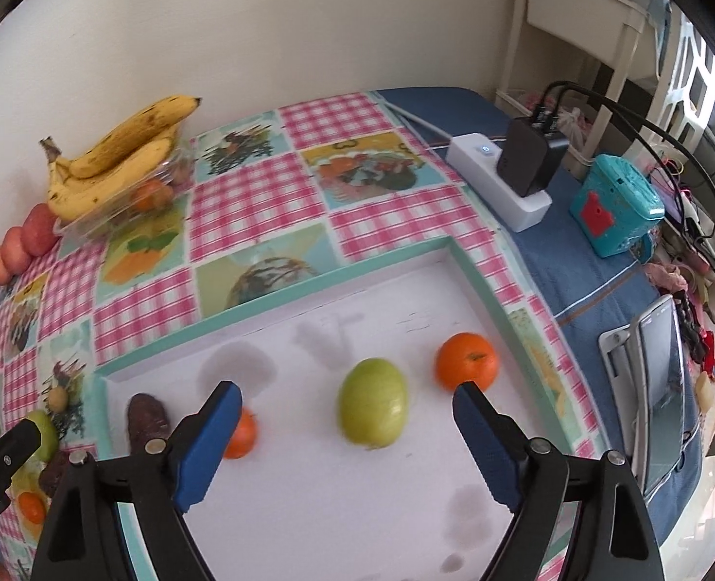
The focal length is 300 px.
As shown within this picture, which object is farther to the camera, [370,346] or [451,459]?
[370,346]

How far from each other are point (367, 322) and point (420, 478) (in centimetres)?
11.0

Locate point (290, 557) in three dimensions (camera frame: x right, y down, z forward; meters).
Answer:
(-0.040, 0.164, 0.125)

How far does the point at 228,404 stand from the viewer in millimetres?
92

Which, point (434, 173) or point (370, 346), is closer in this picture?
point (370, 346)

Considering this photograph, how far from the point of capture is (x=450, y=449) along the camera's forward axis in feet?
0.524

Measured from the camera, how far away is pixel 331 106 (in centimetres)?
34.9

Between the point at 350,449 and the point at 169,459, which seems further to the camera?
the point at 350,449

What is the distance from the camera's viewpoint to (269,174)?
0.926 ft

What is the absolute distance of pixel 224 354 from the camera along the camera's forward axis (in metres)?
0.192

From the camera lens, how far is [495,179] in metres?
0.242

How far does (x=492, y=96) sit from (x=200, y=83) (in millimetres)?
494

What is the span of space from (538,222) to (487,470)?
10.17 inches

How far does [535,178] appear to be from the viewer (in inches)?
8.11

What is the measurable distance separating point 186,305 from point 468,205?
253 millimetres

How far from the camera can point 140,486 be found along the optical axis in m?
0.046

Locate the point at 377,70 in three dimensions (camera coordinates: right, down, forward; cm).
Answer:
(3.3, -33.1, 35.9)

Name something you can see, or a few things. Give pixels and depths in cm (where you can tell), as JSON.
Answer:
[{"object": "teal box", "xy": [617, 206]}, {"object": "white power strip", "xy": [497, 184], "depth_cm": 24.0}]
